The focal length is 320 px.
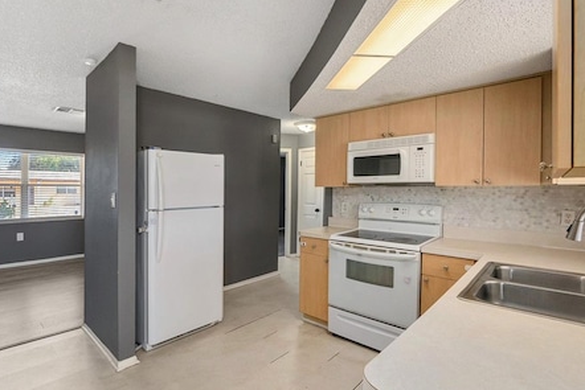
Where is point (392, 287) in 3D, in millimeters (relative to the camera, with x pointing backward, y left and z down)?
(-2614, -758, 733)

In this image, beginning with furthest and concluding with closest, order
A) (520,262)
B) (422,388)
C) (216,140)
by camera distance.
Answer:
(216,140) > (520,262) > (422,388)

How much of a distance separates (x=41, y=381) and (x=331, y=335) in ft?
7.64

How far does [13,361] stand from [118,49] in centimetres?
256

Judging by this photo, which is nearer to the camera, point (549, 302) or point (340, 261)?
point (549, 302)

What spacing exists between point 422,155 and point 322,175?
1.02m

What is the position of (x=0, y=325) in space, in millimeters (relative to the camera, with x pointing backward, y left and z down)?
(-2789, 2882, 1291)

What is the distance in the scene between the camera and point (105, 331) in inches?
96.8

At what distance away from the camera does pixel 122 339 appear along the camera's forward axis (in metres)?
2.27

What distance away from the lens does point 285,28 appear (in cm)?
211

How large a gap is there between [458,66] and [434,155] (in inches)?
30.9

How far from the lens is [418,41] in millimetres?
1814

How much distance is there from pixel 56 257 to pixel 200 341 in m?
4.38

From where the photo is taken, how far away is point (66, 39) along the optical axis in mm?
2094

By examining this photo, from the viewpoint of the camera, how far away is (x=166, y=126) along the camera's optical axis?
335cm

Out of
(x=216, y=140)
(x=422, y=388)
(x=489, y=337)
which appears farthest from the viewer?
(x=216, y=140)

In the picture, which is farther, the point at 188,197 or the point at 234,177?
the point at 234,177

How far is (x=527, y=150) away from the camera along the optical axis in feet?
8.15

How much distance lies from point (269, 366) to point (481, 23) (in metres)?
2.51

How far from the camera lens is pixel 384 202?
3313 millimetres

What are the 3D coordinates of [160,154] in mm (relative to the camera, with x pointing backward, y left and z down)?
(-2540, 1120, -342)

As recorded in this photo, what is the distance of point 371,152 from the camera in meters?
3.05

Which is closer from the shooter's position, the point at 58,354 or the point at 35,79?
the point at 58,354
